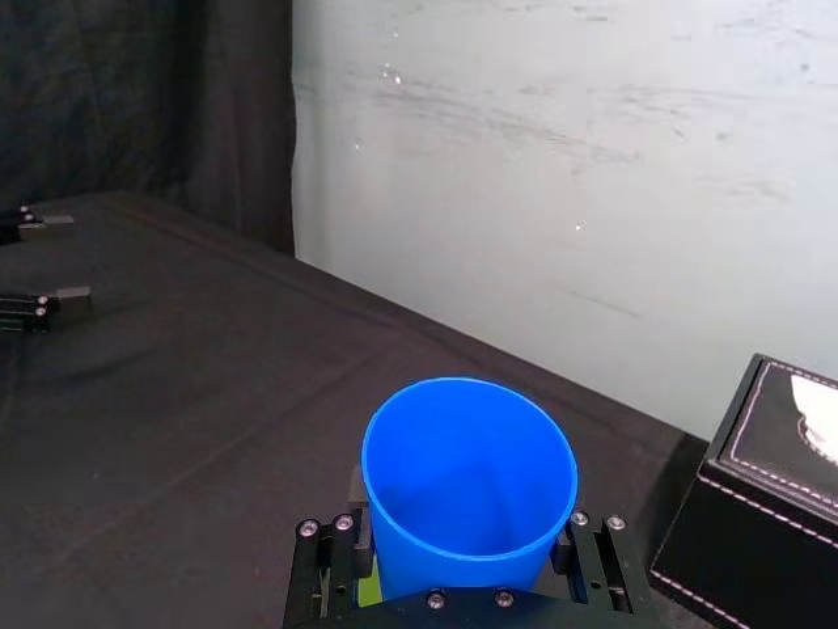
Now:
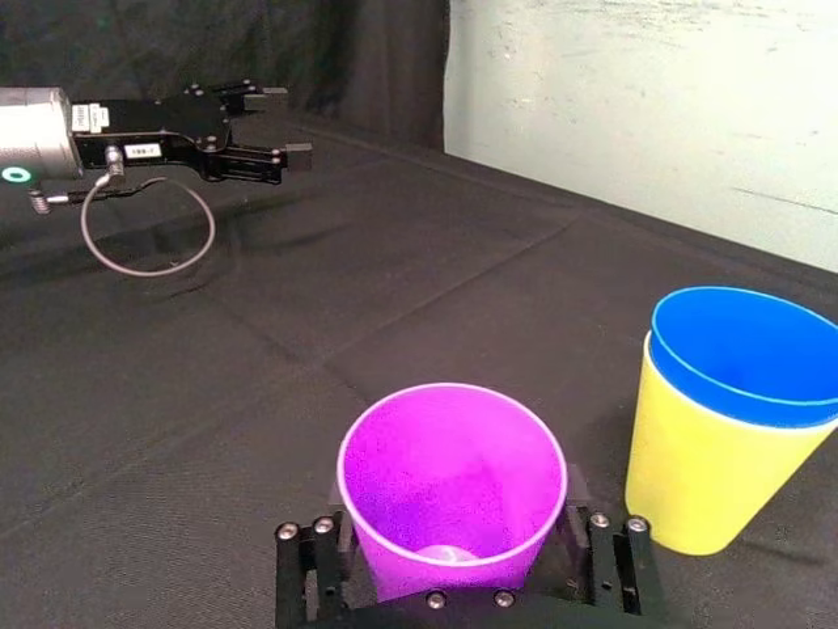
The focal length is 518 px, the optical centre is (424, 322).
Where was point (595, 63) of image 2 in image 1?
[435, 165]
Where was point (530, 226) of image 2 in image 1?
[349, 349]
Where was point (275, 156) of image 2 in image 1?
[40, 306]
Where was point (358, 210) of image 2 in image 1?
[171, 329]
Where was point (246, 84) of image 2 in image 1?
[23, 212]
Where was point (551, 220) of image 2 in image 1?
[371, 342]
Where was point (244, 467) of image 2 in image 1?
out of view
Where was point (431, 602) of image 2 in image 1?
on the gripper
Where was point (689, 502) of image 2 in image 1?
out of view
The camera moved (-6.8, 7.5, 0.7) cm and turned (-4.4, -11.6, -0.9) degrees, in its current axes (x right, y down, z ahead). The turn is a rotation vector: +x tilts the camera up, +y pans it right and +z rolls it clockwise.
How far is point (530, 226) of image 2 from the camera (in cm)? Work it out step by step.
In image 1: (349, 349)
Lens distortion: small
Corrected for the turn = (349, 349) rotated by (4.4, 11.6, 0.9) degrees = (454, 309)
Parallax in y = 309 - 226 = 83 px
Pixels from centre = 309 - 322 = -13 px
Depth = (focal length * move down - pixels from centre * move ahead) / parallax = (518 * 7.5 - (-13) * 0.7) / 83 = (3885 - (-9.1)) / 83 = 3894.1 / 83 = 46.9 cm
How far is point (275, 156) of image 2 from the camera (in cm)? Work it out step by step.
In image 1: (40, 306)
Lens distortion: small
Corrected for the turn = (40, 306) rotated by (4.4, 11.6, 0.9) degrees = (182, 265)
Parallax in y = 265 - 156 = 109 px
Pixels from centre = 265 - 322 = -57 px
Depth = (focal length * move down - pixels from centre * move ahead) / parallax = (518 * 7.5 - (-57) * 0.7) / 109 = (3885 - (-39.9)) / 109 = 3924.9 / 109 = 36.0 cm
